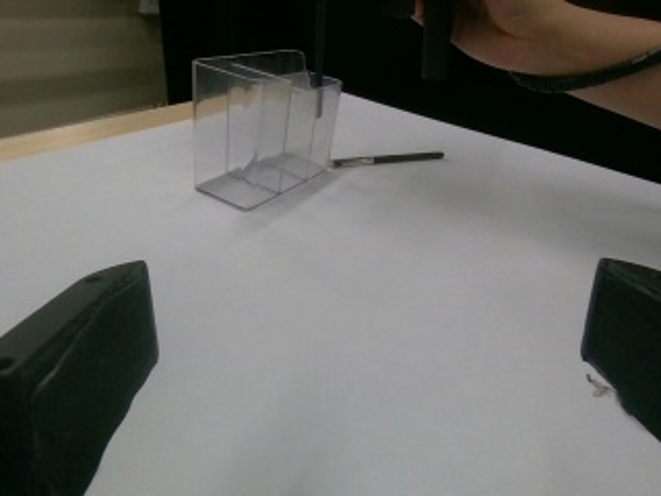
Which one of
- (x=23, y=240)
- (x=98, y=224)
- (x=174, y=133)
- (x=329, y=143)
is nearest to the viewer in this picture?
(x=23, y=240)

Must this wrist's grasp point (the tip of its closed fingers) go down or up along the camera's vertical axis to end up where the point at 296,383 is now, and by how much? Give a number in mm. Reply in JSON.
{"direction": "down", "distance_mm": 58}

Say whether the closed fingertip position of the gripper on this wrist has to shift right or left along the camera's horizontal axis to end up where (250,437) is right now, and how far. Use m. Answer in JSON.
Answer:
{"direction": "left", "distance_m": 0.042}

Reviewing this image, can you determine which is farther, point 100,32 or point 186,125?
point 100,32

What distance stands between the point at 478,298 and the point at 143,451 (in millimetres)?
218

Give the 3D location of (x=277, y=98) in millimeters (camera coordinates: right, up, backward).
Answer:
(-38, 108, -322)

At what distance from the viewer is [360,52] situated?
1.01 m

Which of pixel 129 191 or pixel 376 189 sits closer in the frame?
pixel 129 191

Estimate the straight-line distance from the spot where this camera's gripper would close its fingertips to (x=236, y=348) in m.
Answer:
0.14

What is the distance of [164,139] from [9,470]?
0.43 m

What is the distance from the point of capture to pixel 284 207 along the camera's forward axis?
14.38 inches

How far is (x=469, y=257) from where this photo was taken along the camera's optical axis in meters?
0.34

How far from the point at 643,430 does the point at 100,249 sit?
32.3cm

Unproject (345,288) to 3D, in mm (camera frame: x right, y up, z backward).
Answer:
(10, -26, -287)

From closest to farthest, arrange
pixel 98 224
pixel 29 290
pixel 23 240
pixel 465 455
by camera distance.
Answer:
1. pixel 465 455
2. pixel 29 290
3. pixel 23 240
4. pixel 98 224

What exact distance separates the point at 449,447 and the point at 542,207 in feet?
1.04

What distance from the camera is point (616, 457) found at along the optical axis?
209 millimetres

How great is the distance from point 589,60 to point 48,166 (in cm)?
43.8

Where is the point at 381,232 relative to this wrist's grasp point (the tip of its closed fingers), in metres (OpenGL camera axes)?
(0.032, 0.020, -0.242)

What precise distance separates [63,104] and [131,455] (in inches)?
60.25

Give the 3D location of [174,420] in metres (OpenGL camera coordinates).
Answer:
(-0.067, -0.074, -0.190)

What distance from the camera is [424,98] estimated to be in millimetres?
950

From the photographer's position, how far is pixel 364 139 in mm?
536

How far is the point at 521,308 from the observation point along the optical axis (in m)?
0.30

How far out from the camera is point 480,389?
0.23 meters

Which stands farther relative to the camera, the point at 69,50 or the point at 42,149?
the point at 69,50

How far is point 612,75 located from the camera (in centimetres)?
33.5
